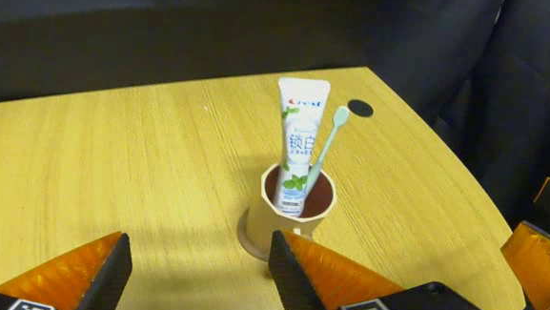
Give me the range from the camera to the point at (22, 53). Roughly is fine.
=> 33 centimetres
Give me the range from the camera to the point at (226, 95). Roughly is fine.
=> 53 centimetres
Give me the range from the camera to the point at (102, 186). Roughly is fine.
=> 35 centimetres
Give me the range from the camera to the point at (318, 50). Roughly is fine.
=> 60 centimetres
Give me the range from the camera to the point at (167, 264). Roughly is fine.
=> 31 centimetres
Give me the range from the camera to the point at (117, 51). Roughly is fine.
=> 42 centimetres
